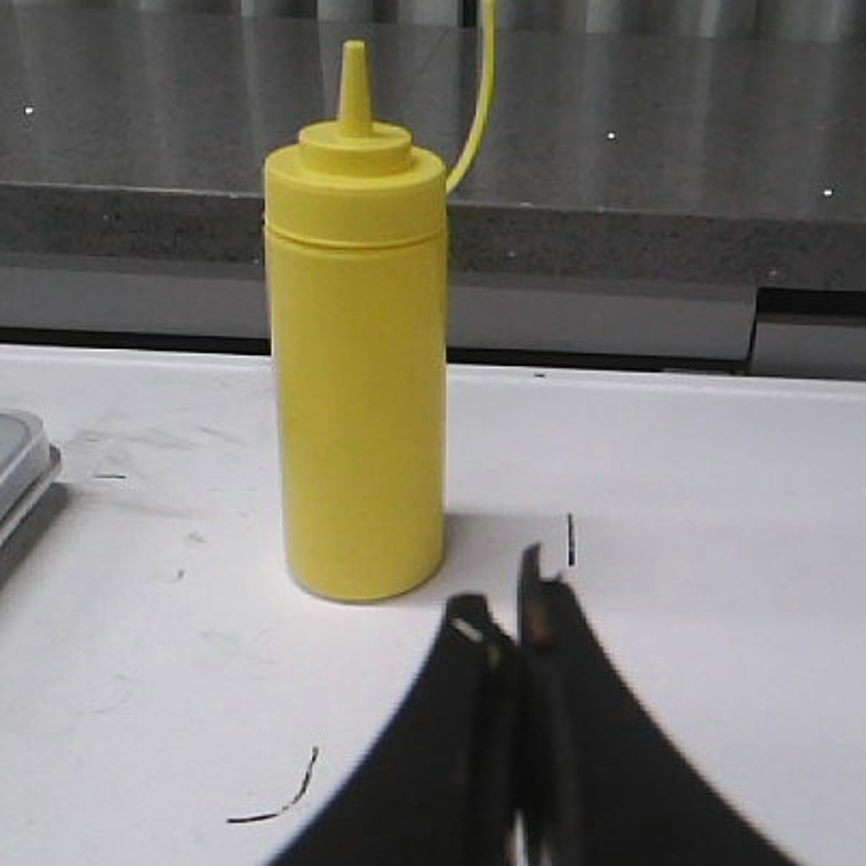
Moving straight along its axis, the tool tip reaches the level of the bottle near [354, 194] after 233mm.
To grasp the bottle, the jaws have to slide left.
